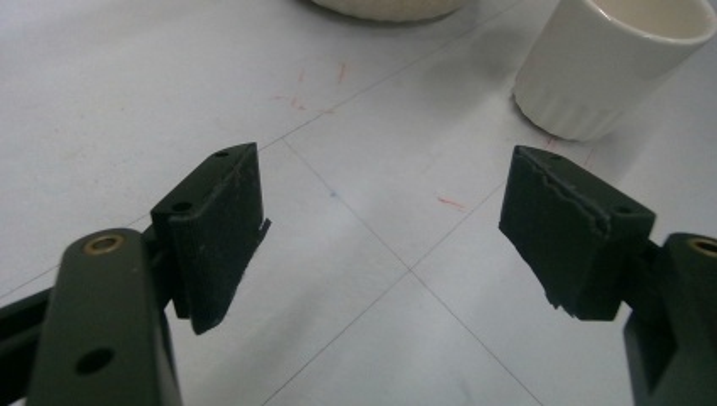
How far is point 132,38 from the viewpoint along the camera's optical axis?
215 millimetres

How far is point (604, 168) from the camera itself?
20.3 cm

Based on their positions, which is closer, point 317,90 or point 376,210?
point 376,210

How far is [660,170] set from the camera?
0.206 meters

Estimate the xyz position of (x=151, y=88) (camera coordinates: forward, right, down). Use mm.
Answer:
(196, -111, -62)

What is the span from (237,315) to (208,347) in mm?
15

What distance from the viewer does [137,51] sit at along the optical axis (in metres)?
0.209

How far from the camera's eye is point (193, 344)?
0.440 feet

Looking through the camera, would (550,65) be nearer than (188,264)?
No

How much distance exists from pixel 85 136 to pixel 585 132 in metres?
0.255

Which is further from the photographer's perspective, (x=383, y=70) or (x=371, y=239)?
(x=383, y=70)

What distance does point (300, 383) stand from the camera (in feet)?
0.432

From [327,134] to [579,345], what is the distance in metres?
0.150

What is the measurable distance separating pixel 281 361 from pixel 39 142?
0.153 m

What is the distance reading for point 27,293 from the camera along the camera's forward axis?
0.136 meters

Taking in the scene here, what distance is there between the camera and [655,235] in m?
0.181

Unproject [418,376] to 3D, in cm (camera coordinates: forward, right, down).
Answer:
(13.8, 2.2, 6.5)
